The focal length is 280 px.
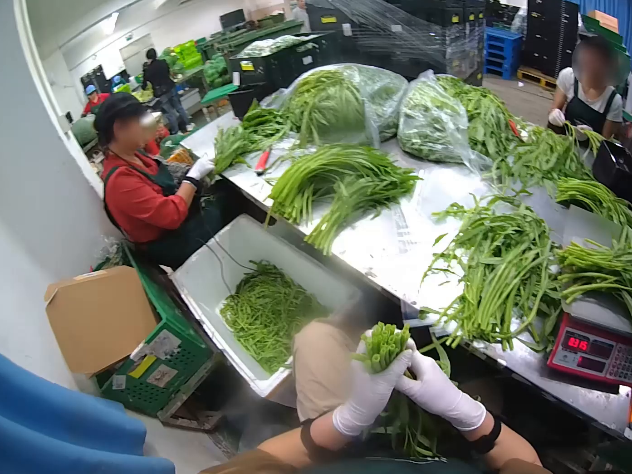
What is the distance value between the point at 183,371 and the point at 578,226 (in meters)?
1.449

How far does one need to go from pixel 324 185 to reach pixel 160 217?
0.582 metres

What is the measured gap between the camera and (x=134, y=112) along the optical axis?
32.05 inches

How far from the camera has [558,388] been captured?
1.109 feet

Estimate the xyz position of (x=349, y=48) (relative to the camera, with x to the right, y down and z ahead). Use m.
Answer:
(0.192, -1.242, 1.527)

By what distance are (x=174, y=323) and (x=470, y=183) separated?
104.1 centimetres

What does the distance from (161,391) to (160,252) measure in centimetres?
62.5

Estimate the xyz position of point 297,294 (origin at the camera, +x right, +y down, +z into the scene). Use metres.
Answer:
(-0.083, 0.253, 1.213)

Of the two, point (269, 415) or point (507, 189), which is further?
point (269, 415)

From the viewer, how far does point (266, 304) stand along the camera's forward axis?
3.928ft

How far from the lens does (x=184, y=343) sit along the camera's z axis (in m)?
0.828

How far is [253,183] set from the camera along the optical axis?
3.266 ft

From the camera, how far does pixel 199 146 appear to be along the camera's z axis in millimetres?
1385

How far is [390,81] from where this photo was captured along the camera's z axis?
36.90 inches

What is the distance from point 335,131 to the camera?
102.2cm

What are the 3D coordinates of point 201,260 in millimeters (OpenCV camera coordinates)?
(-479, 97, 1088)

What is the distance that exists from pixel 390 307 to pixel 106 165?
114.2 centimetres

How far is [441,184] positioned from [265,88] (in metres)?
1.076

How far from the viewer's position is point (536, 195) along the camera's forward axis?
26.74 inches
